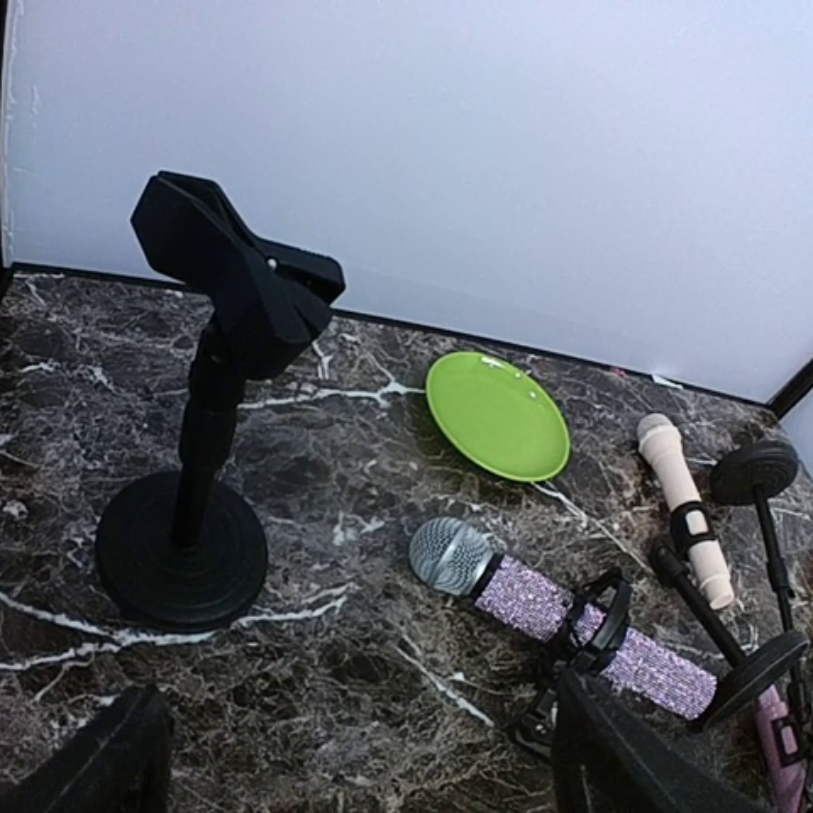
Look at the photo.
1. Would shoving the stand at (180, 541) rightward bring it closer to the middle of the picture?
Yes.
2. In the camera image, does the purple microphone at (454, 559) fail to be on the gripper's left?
Yes.
